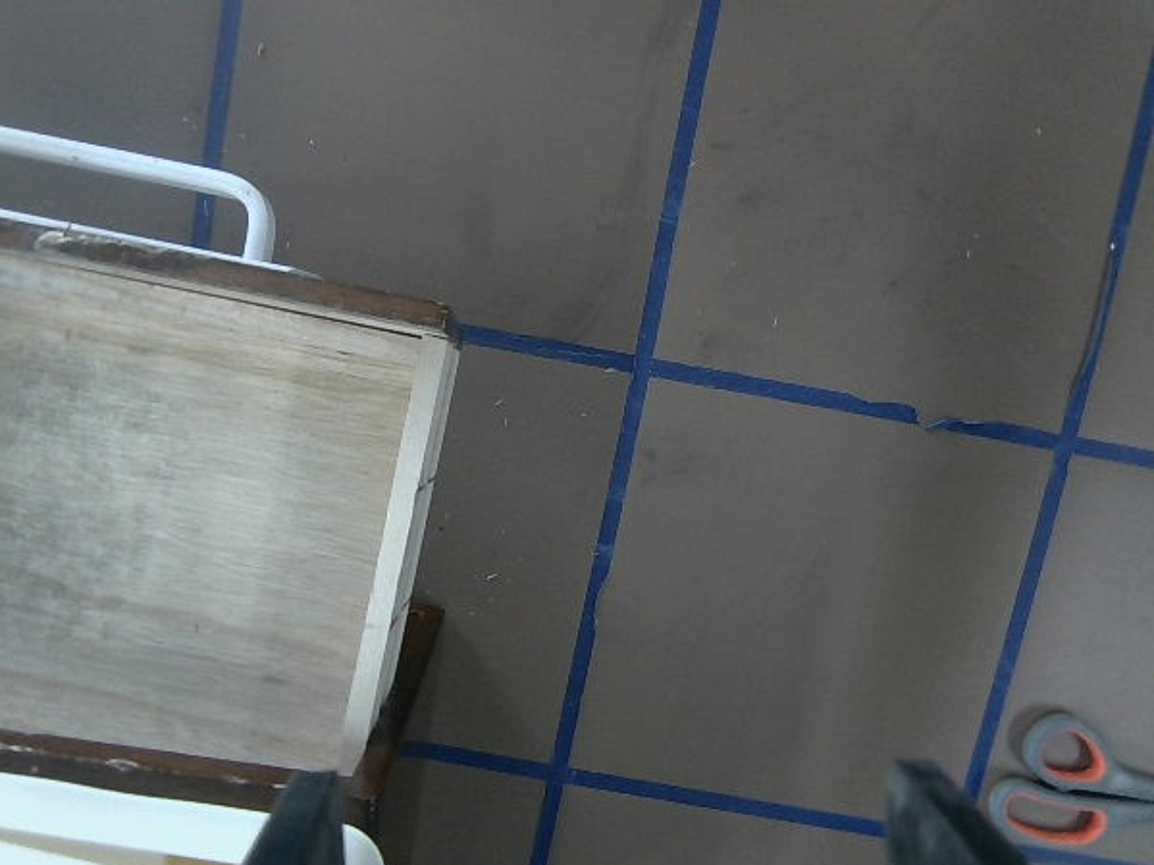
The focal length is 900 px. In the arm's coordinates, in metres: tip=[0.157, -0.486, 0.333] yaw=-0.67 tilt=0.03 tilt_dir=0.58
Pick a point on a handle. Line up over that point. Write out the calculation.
Handle: at (81, 155)
Where the gripper would land: (562, 525)
Gap right in the picture ≈ -0.178 m
Gap up in the picture ≈ 0.162 m
Picture right, in the arm's axes = (cos(yaw), sin(yaw)) = (cos(-0.67), sin(-0.67)) = (0.784, -0.621)
Picture up, in the arm's axes = (-sin(yaw), cos(yaw)) = (0.621, 0.784)
Move = gap right × picture right + gap up × picture up = -0.178 × (0.784, -0.621) + 0.162 × (0.621, 0.784) = (-0.039, 0.238) m
Target = tip + move = (0.157, -0.486) + (-0.039, 0.238) = (0.118, -0.248) m
Length of the move = √((-0.039)² + 0.238²) = 0.241 m
Lined up before moving (within 0.02 m)? 0.241 ≥ 0.02, so no
